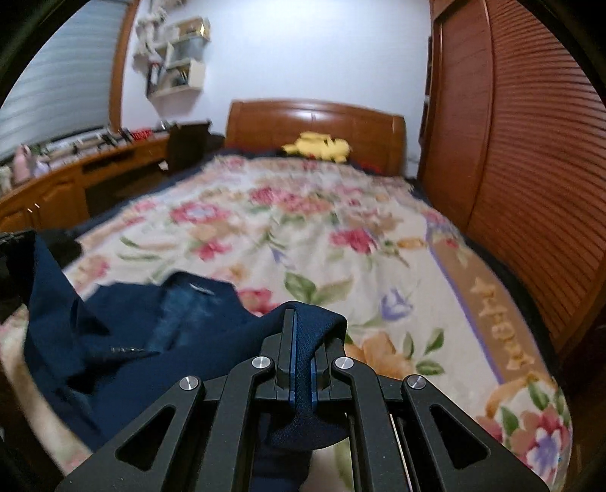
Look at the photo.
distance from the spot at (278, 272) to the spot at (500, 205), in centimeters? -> Somewhere around 76.3 cm.
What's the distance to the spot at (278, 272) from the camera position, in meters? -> 0.454 m.
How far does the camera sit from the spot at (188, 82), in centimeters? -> Estimated at 140.3 cm.
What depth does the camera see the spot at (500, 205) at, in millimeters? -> 598 mm from the camera.
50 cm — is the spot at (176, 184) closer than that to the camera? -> No.
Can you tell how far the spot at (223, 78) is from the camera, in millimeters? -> Around 1535 mm.
